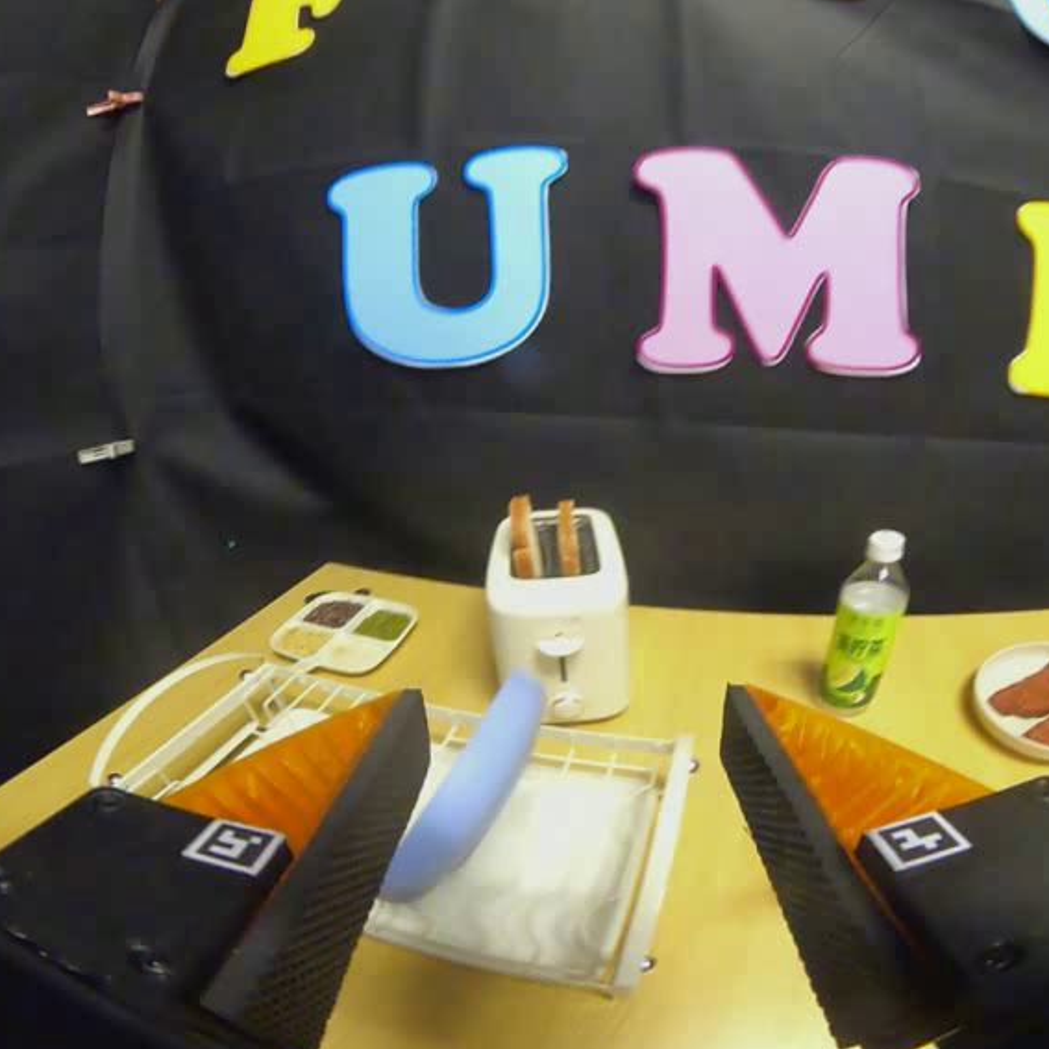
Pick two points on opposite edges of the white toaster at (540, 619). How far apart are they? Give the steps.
Actual size ≈ 11.1 cm
Edges: (491, 626), (628, 608)
Size in pixels = √((628 − 491)² + (626 − 608)²) = 138 px
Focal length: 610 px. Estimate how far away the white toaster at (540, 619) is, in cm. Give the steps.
Distance = focal length × actual size ÷ size in pixels = 610 × 11.1 ÷ 138 = 49.1 cm
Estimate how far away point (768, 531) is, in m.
0.73
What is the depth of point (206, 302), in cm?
70.7
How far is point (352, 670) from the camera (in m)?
0.54
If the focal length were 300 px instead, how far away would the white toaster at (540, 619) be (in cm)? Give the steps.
Distance = focal length × actual size ÷ size in pixels = 300 × 11.1 ÷ 138 = 24.1 cm
